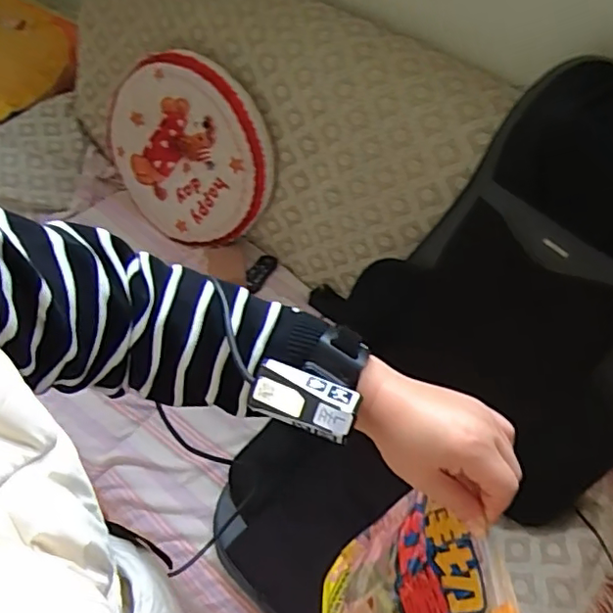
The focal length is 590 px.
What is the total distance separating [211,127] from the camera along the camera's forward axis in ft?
3.593

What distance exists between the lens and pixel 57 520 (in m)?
0.262

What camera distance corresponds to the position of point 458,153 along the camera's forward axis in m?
0.945

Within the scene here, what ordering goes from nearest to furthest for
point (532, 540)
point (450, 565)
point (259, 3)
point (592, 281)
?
point (450, 565)
point (592, 281)
point (532, 540)
point (259, 3)

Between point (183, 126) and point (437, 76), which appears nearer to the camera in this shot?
point (437, 76)

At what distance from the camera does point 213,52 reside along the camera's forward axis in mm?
1094

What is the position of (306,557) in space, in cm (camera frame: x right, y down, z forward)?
(-0.1, 38.2, 90.1)

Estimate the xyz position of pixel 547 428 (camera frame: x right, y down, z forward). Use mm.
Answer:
(348, 176, 854)

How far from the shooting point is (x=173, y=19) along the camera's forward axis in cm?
110.8

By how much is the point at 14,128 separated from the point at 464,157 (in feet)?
3.358

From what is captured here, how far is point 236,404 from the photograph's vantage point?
1.382ft

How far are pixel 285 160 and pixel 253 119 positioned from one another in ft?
0.312

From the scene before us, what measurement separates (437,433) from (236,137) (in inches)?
32.64

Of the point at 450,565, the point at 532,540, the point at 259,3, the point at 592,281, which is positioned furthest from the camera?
the point at 259,3

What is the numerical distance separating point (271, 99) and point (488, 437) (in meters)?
0.839

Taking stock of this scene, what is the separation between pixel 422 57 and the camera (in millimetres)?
974

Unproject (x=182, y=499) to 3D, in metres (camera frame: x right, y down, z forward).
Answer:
(-0.205, 0.321, 0.982)

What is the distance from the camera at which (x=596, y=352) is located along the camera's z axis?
808mm

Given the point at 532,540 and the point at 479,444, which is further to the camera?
the point at 532,540

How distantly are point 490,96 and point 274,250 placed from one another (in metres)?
0.515

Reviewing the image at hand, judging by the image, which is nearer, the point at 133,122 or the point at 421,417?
the point at 421,417

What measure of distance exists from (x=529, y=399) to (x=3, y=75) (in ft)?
4.316

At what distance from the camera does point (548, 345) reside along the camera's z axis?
2.748 feet
